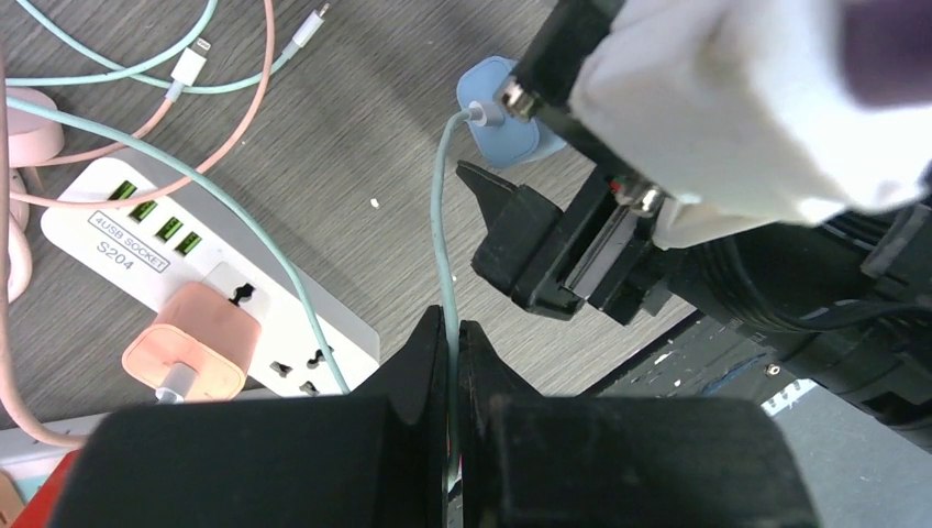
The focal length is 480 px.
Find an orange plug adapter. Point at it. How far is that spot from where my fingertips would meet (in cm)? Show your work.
Where the fingertips would meet: at (455, 323), depth ≈ 14.9 cm
Orange plug adapter: at (189, 352), depth ≈ 18.3 cm
Ahead = object depth - fingertip depth = 18.3 - 14.9 = 3.4 cm
Right of the fingertips ≈ -10.4 cm
Down from the fingertips ≈ 1.5 cm
Total distance = √(ahead² + right² + down²) = √(3.4² + (-10.4)² + 1.5²) = 11.0 cm
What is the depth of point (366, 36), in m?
0.215
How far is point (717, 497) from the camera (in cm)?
3.0
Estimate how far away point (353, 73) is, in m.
0.220
